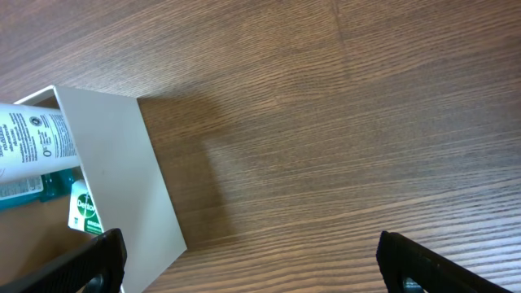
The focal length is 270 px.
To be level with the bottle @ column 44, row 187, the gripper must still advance 17.3 cm.
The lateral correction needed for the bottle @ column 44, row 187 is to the left.
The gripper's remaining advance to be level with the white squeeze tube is 10.5 cm.
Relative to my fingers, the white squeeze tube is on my left.
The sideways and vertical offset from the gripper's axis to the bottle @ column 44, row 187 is 24.0 cm left and 9.3 cm down.
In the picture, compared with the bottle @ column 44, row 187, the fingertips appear lower.
